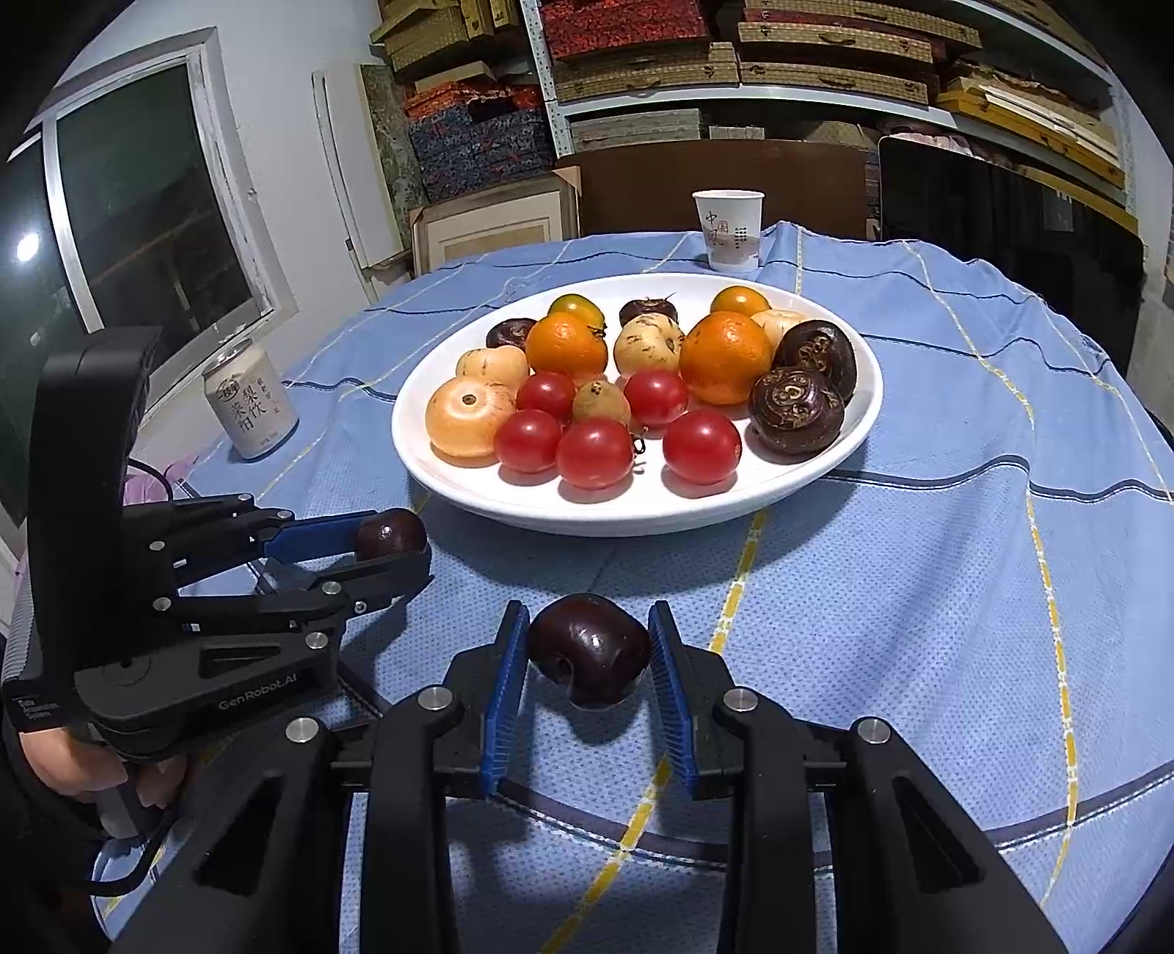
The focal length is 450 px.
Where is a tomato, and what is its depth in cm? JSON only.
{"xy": [703, 445], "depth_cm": 16.5}
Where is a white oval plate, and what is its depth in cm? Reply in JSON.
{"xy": [646, 508], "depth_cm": 13.4}
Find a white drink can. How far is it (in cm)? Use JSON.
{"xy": [246, 392], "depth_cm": 27.3}
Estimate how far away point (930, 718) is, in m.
0.10
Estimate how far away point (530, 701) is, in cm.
13.8
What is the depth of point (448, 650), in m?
0.16
